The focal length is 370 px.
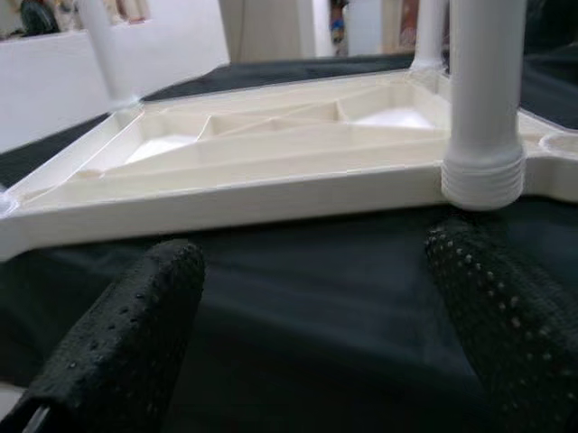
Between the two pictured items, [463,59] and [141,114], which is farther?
[141,114]

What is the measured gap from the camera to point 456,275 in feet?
0.275

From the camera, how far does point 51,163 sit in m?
0.330

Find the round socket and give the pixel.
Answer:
[560, 143]

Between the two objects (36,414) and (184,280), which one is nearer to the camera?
(36,414)

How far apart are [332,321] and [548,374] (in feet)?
0.500

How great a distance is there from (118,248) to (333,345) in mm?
165

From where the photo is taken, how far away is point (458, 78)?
0.192 meters

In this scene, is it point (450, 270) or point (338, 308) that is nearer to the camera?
point (450, 270)

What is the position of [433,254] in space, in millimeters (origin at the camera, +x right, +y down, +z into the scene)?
(38, 10, 97)

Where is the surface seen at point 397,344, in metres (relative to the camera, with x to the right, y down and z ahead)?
(0.054, 0.066, 0.188)

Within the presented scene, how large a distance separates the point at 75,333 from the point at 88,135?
15.35 inches

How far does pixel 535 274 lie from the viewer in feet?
0.226

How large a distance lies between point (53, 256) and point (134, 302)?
247mm

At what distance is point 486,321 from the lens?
0.073m

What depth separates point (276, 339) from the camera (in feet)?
0.677

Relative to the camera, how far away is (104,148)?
377mm

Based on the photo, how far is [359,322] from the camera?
20.2 centimetres
